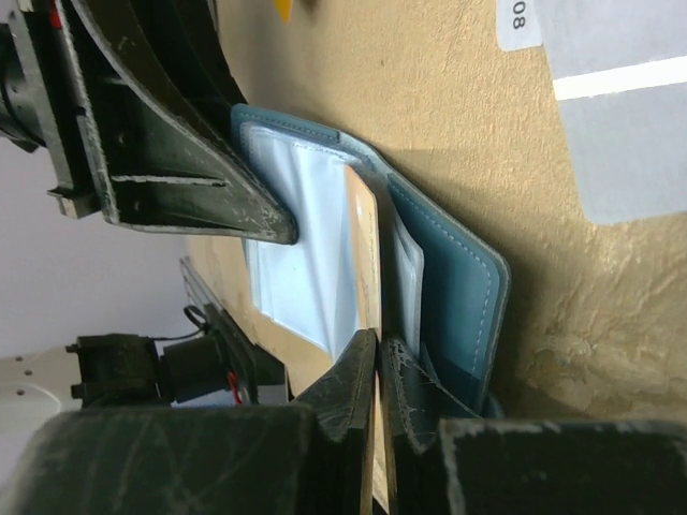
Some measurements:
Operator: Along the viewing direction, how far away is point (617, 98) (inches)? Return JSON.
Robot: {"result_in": 2.5}
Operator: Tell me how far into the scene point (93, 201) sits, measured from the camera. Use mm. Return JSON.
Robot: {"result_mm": 215}
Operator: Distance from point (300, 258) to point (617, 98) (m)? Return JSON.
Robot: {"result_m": 0.149}
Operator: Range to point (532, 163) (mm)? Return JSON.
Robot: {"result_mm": 101}
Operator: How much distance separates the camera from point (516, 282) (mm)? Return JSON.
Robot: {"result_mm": 113}
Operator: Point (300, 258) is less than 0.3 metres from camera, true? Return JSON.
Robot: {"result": true}
